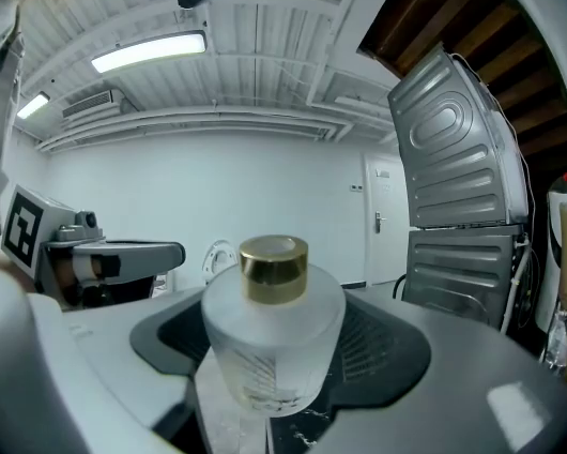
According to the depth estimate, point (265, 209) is 2.00 m from the camera.
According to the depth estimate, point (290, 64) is 1.19 m from the camera.
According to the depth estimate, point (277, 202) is 2.02 m from the camera.
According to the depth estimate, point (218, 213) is 1.90 m from the camera.
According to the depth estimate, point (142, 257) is 0.11 m from the camera.
